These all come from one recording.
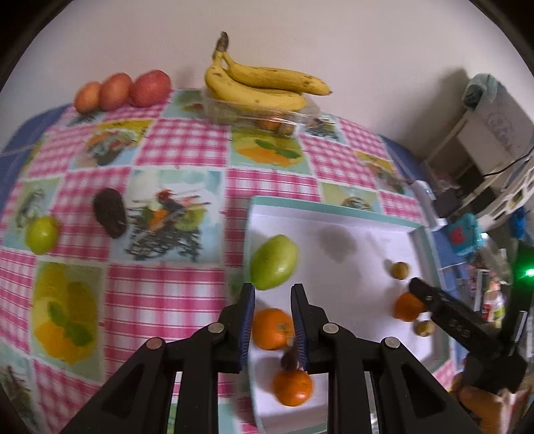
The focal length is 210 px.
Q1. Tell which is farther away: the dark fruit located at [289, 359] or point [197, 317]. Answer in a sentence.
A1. That's point [197, 317].

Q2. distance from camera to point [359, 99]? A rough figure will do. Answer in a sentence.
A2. The depth is 38 cm.

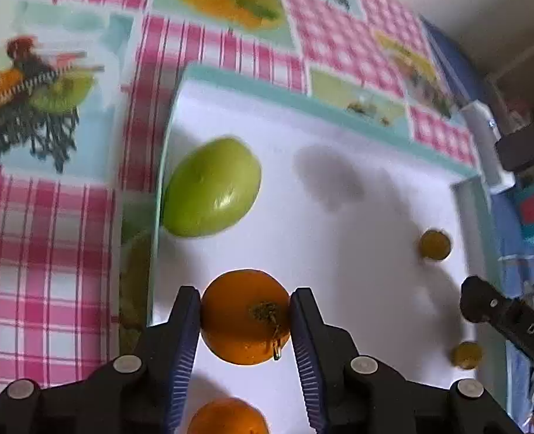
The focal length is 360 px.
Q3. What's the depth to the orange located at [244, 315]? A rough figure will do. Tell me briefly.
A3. Estimated at 11 cm.

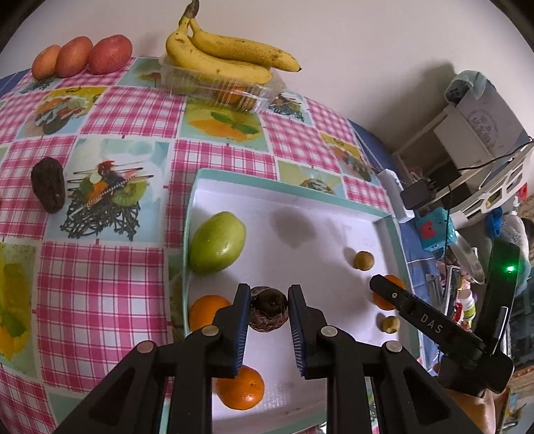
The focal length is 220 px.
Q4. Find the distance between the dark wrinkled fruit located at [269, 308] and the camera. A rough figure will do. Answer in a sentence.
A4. The dark wrinkled fruit located at [269, 308] sits about 11 cm away.

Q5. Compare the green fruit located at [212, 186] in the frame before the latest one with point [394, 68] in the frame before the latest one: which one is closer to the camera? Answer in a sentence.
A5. The green fruit located at [212, 186] in the frame before the latest one sits closer.

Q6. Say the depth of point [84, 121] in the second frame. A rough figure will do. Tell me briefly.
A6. Close to 16 cm.

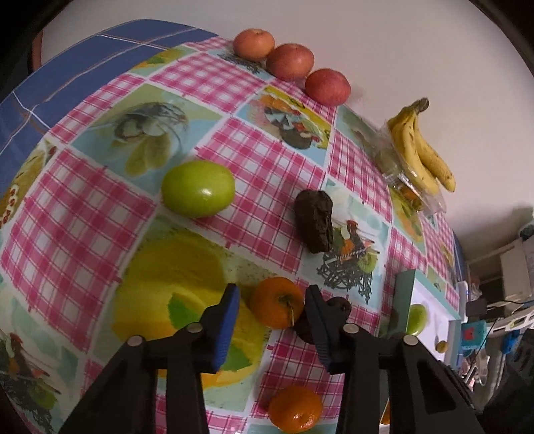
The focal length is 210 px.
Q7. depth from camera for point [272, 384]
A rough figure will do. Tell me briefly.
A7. Roughly 12 cm.

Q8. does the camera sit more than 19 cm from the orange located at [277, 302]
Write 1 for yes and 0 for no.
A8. 0

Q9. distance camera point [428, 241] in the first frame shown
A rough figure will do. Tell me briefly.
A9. Close to 26 cm.

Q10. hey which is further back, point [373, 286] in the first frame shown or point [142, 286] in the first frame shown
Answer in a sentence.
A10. Point [373, 286] in the first frame shown is further.

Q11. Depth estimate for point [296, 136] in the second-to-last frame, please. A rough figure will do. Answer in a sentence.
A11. I'd say 32 cm.

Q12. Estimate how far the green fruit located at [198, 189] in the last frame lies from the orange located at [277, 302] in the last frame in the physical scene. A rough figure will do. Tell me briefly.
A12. Straight line: 8 cm.

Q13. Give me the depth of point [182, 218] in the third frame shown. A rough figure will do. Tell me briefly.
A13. 18 cm, roughly.

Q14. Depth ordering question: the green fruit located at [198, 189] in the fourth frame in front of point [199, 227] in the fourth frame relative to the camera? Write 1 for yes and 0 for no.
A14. 1

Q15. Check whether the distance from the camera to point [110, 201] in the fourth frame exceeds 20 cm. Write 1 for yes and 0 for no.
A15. 0

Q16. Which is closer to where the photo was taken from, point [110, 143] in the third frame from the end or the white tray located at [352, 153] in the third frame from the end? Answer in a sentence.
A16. That would be point [110, 143] in the third frame from the end.

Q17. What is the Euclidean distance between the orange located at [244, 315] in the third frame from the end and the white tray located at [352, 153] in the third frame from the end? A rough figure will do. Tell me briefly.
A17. Around 17 cm, point to point.

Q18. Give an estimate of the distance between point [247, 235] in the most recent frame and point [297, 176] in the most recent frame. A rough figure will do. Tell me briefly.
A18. About 9 cm, straight-line.

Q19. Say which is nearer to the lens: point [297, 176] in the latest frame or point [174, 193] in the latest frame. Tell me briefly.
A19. Point [174, 193] in the latest frame.

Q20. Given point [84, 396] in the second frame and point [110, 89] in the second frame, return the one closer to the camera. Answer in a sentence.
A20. It looks like point [84, 396] in the second frame is nearer.

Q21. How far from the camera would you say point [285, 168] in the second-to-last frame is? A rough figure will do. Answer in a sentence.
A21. Its depth is about 26 cm.

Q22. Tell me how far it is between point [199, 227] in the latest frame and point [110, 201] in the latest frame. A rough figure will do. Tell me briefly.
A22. Estimated: 7 cm.

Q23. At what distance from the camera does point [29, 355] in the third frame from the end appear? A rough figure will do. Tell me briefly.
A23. Depth: 12 cm.

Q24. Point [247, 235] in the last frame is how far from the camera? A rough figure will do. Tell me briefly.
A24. 16 cm from the camera.

